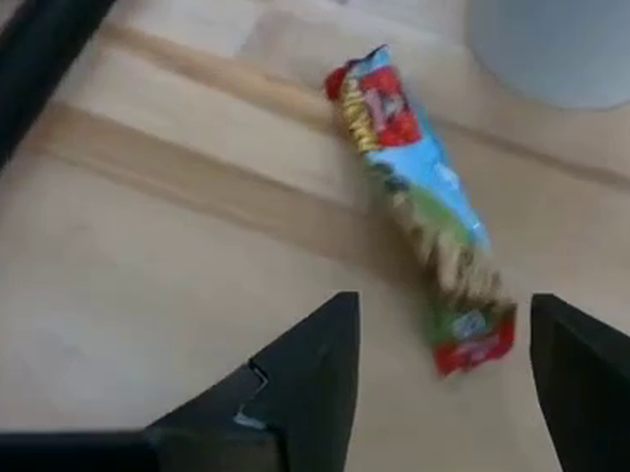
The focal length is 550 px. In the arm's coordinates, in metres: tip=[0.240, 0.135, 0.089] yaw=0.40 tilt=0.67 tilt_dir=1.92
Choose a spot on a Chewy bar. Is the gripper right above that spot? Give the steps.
Chewy bar: at (470, 324)
Going straight down, the gripper lands at: (415, 356)
Error right in the picture ≈ 0.018 m
Error up in the picture ≈ 0.009 m
Picture right, in the arm's axes = (cos(yaw), sin(yaw)) = (cos(0.40), sin(0.40)) = (0.921, 0.389)
Picture up, in the arm's axes = (-sin(yaw), cos(yaw)) = (-0.389, 0.921)
Move = error right × picture right + error up × picture up = 0.018 × (0.921, 0.389) + 0.009 × (-0.389, 0.921) = (0.013, 0.015) m
Goal = tip + move = (0.240, 0.135) + (0.013, 0.015) = (0.253, 0.150) m
Length of the move = √(0.013² + 0.015²) = 0.01985 m
Lined up (within 0.02 m)? 0.01985 < 0.02, so yes
